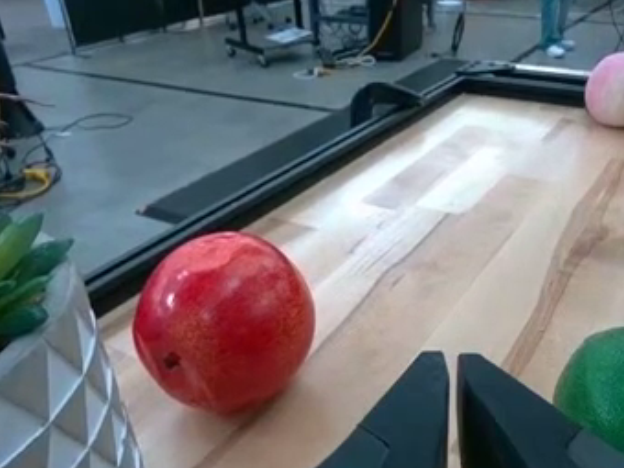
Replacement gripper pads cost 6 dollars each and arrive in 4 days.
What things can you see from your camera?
Red fruit, potted plant, green round object, pink-and-white round object, gripper fingers, wooden table, cables
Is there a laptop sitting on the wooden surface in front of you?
No, I don't see a laptop on the wooden surface.
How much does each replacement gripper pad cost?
Each replacement gripper pad costs 6 dollars.
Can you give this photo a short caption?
Round red fruit on a wooden tabletop
How wide is the red apple at (224, 320), for grasping purposes, in centimetres?
7.7 cm.
